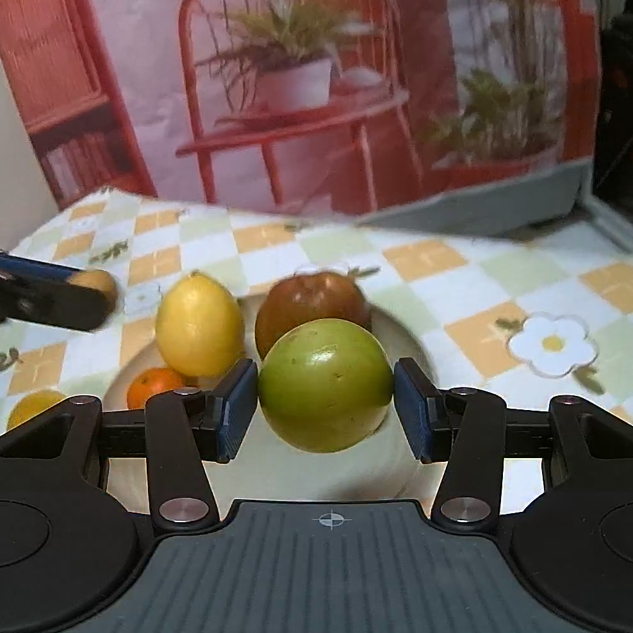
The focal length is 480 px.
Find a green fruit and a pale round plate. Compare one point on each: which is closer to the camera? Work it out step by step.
Green fruit: at (324, 377), depth ≈ 13.0 cm
Pale round plate: at (378, 467), depth ≈ 21.8 cm
Compare the depths: 13.0 < 21.8
Closer: green fruit
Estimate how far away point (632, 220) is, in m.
1.062
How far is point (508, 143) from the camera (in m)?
1.010
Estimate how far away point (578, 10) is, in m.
0.866
